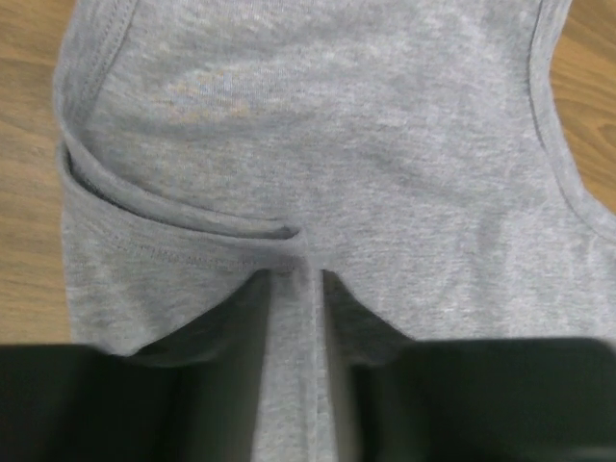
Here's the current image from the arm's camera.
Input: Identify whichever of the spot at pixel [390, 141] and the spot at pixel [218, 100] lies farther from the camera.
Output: The spot at pixel [390, 141].
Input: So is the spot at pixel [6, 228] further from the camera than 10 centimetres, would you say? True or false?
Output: True.
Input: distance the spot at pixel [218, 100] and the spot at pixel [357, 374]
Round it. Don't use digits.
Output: Twelve centimetres.
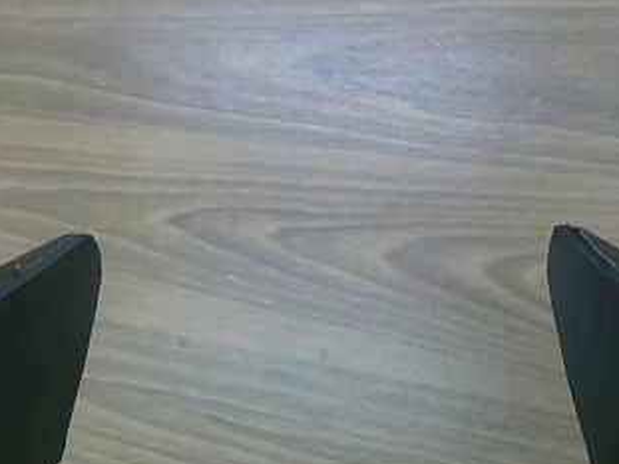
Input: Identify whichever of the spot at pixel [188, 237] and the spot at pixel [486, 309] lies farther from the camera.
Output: The spot at pixel [188, 237].
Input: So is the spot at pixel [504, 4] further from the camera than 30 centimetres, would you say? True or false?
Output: False.
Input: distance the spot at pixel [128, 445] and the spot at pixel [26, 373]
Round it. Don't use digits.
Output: Twenty-two centimetres.
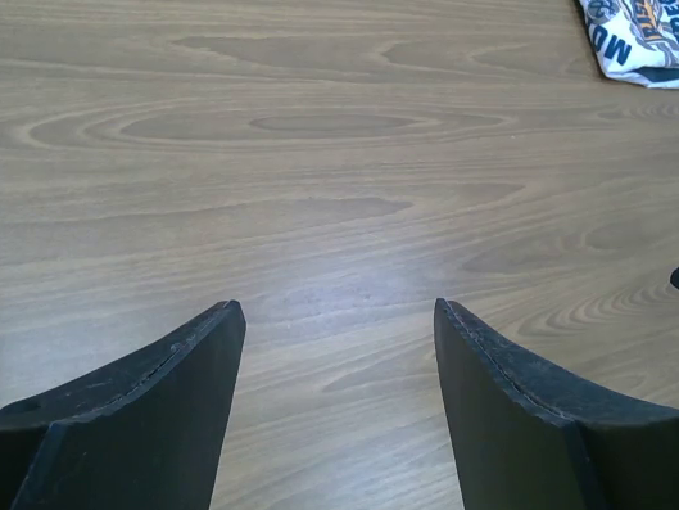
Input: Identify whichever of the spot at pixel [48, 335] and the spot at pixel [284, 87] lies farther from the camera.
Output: The spot at pixel [284, 87].
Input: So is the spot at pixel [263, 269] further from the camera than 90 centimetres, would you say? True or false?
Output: False.
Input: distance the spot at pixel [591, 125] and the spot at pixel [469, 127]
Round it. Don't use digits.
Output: Seventeen centimetres.
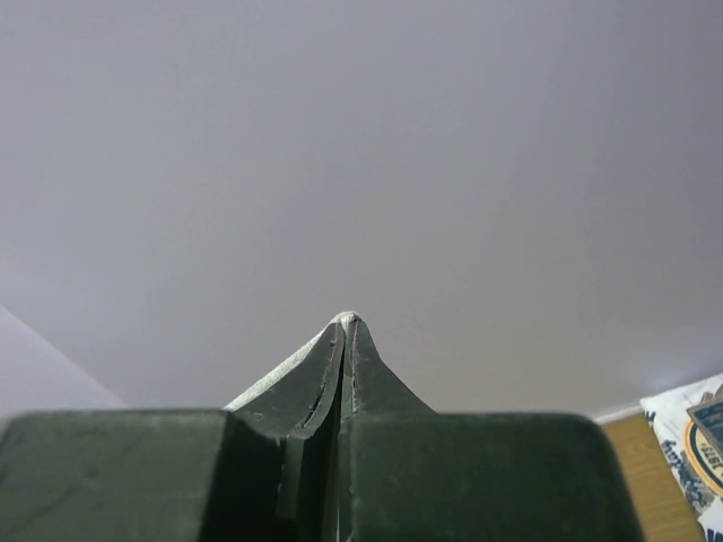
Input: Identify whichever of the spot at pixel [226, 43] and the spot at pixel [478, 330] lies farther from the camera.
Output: The spot at pixel [478, 330].
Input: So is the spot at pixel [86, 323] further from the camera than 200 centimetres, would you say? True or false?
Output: False.
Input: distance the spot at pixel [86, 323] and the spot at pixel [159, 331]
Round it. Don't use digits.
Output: Sixteen centimetres.
